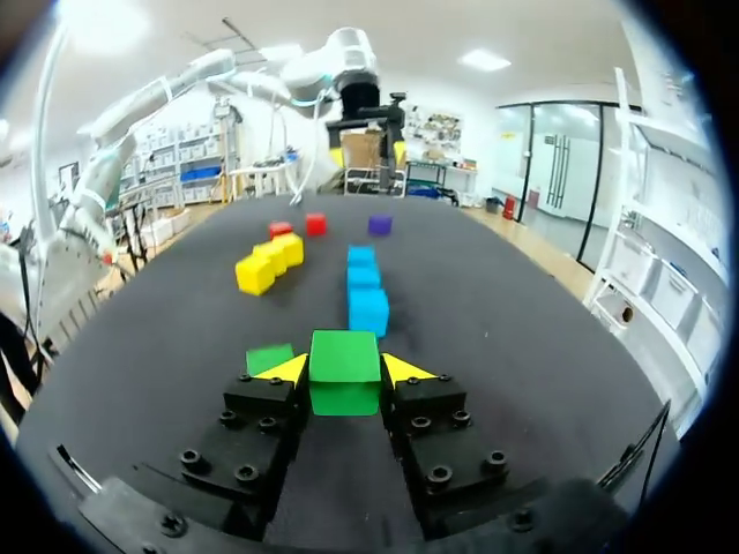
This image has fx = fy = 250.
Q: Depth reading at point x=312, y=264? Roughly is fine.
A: It's 32 cm away.
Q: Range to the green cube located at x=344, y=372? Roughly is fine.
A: I'd say 9 cm.
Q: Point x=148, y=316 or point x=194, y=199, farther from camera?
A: Farther: point x=194, y=199
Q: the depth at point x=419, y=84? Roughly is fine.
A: About 347 cm from the camera.
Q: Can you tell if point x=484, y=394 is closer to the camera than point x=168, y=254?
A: yep
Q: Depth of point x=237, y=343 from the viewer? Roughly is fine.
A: Somewhere near 18 cm.
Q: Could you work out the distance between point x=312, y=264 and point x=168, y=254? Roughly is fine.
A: About 26 cm.
